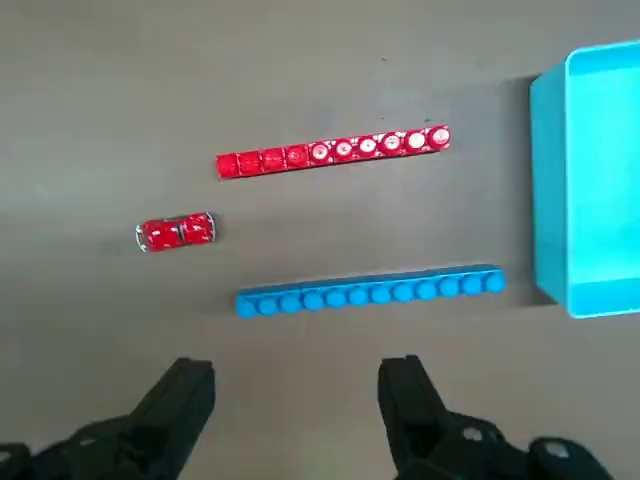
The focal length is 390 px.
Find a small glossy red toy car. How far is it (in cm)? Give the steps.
Pixel: (161, 234)
Edge pixels: (173, 217), (177, 246)
Span in the image = √((177 − 173)² + (246 − 217)²) = 29 px
Physical span ≈ 4.1 cm
Distance = focal length × physical span ÷ span in the image = 390 × 4.1 ÷ 29 = 55.1 cm
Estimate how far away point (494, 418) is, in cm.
62.1
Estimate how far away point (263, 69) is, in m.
0.534
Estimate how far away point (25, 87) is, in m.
0.548
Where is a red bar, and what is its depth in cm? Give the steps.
Pixel: (432, 139)
Edge pixels: (216, 167), (449, 137)
Span in the image = √((449 − 216)² + (167 − 137)²) = 235 px
Physical span ≈ 30.4 cm
Distance = focal length × physical span ÷ span in the image = 390 × 30.4 ÷ 235 = 50.5 cm
